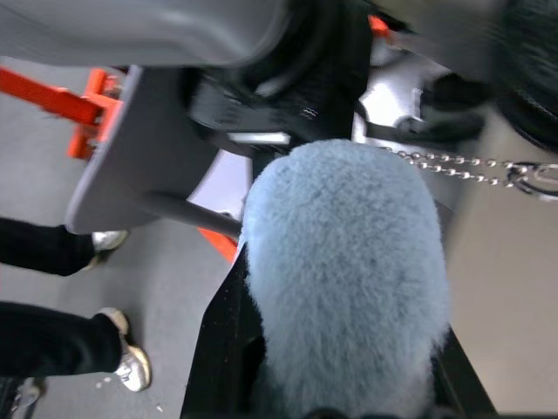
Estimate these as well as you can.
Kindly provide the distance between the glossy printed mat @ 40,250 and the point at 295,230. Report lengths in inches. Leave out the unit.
not in frame

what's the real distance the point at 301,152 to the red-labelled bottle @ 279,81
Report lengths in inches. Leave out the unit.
red-labelled bottle not visible

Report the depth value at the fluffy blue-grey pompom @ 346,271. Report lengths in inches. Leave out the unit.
2.3

